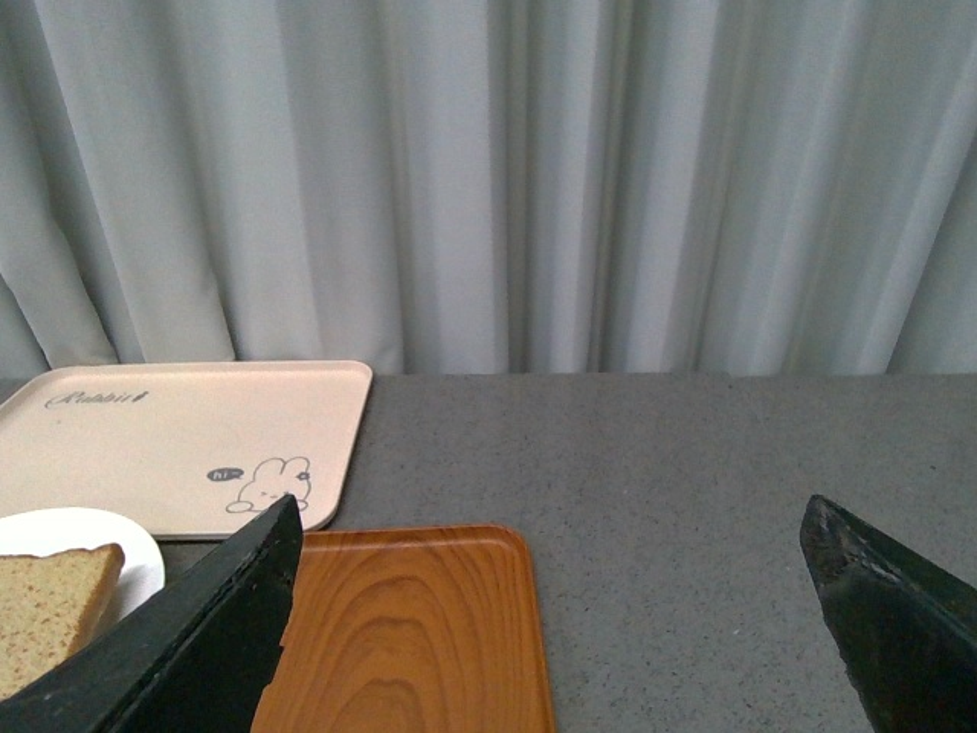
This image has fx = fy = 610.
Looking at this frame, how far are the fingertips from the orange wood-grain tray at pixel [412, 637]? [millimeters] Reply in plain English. Looks like 342mm.
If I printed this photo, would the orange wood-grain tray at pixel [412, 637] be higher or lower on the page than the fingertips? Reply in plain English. In the photo, the orange wood-grain tray at pixel [412, 637] appears lower than the fingertips.
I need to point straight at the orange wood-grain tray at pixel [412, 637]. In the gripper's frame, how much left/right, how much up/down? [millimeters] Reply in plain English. Move 59mm to the left and 282mm down.
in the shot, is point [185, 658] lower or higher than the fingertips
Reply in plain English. In the shot, point [185, 658] appears lower than the fingertips.
